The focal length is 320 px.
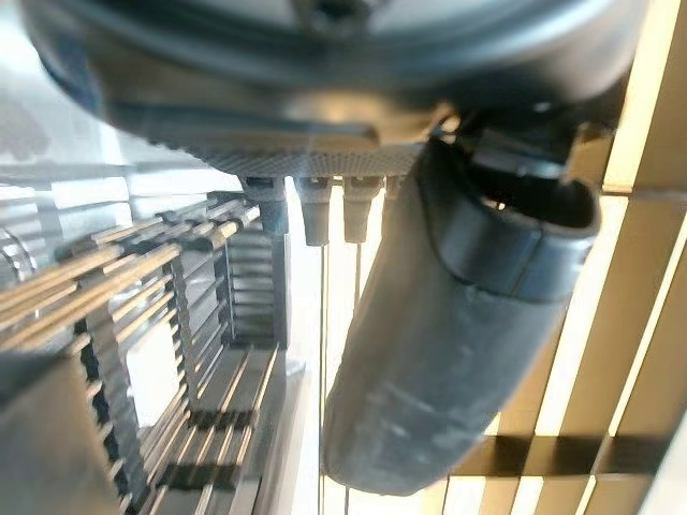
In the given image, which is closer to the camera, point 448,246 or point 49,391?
point 448,246

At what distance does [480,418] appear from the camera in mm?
64

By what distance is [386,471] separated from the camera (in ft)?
0.24

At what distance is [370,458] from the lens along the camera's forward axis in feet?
0.24

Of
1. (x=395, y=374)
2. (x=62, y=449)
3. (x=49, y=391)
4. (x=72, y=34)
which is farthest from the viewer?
(x=62, y=449)

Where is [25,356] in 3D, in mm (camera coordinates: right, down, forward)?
(-91, 23, 88)

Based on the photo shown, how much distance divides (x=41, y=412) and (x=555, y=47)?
13.3cm

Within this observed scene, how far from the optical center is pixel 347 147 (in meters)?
0.07

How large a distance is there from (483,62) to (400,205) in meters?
0.03

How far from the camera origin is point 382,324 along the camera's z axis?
0.06 meters

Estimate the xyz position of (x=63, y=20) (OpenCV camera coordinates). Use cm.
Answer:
(-3.7, -3.1, 4.0)

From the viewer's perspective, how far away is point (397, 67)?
0.142ft

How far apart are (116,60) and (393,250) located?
4.9 centimetres

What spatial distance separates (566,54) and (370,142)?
0.03 metres

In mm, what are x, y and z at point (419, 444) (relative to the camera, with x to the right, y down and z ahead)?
(12, 36, 67)

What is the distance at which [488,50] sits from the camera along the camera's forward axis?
42 millimetres

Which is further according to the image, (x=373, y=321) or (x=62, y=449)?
(x=62, y=449)

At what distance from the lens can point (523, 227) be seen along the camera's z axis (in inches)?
1.87

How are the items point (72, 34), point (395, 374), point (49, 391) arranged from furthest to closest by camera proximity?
point (49, 391) → point (395, 374) → point (72, 34)

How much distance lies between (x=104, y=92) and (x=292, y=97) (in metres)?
0.03

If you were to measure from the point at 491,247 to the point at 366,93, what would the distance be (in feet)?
0.10

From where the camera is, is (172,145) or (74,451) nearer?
(172,145)

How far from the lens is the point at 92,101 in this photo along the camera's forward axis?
52mm
